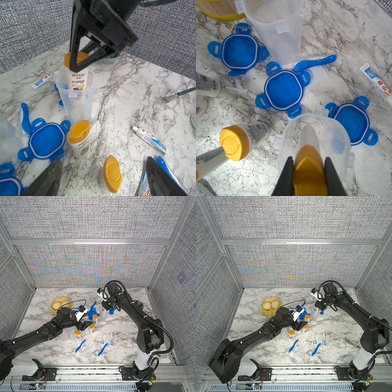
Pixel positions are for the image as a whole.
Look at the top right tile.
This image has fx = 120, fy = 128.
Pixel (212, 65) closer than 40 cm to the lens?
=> Yes.
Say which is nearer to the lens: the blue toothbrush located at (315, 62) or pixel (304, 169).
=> pixel (304, 169)
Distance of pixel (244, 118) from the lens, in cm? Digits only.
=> 28.1
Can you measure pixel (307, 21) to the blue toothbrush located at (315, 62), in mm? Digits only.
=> 110
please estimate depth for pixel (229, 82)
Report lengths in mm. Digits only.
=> 293
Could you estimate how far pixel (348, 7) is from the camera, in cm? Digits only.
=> 29.8
